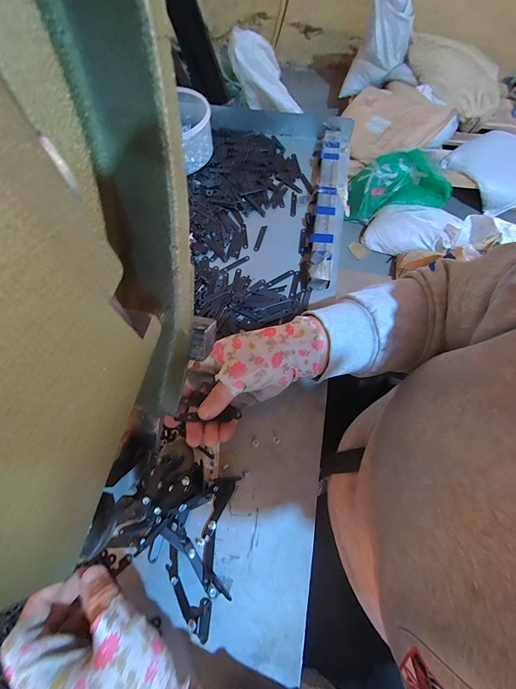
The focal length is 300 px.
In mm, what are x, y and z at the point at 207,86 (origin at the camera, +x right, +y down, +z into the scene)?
(-255, -1297, 1491)

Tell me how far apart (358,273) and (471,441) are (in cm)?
142.8

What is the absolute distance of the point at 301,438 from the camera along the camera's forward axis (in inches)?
13.00

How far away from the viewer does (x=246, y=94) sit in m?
1.595

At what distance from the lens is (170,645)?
0.848 ft

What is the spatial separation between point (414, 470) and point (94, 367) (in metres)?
0.266

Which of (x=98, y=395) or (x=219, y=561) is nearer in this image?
(x=98, y=395)

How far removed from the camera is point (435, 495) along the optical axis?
0.756ft

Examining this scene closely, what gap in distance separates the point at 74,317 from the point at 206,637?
32.2cm

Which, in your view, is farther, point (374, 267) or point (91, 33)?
point (374, 267)

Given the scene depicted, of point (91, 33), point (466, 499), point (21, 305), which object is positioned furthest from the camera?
point (466, 499)

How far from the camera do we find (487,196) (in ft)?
5.142

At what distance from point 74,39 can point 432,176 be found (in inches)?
73.64

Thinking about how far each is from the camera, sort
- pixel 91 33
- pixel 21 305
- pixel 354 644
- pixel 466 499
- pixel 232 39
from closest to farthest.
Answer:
pixel 21 305, pixel 91 33, pixel 466 499, pixel 354 644, pixel 232 39

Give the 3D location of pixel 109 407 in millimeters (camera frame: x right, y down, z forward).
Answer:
(-51, 22, 102)

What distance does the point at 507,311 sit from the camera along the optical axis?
0.222 meters

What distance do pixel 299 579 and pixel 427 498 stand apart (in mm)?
145

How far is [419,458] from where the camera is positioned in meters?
0.252

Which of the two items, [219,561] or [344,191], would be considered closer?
[219,561]

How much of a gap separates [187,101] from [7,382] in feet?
2.078

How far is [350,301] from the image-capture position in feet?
1.032

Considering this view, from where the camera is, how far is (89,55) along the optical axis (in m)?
0.094

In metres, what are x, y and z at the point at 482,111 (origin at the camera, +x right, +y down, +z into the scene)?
(1.237, -1.285, 1.636)
